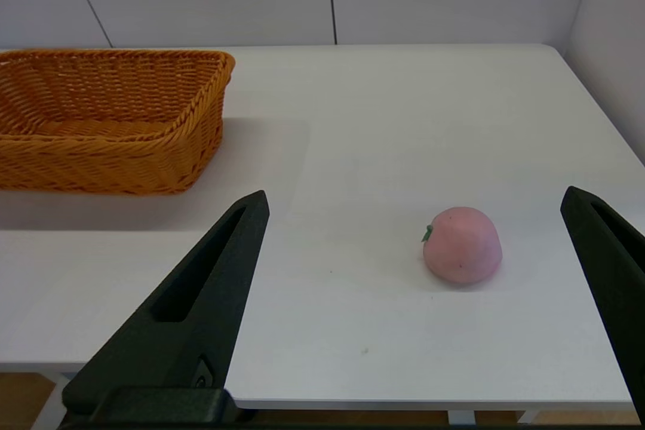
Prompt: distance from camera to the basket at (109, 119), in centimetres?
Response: 48.2 cm

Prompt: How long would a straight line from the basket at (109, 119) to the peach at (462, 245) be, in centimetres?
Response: 47.3 cm

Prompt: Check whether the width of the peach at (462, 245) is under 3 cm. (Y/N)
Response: N

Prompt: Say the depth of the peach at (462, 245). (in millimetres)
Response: 270 mm

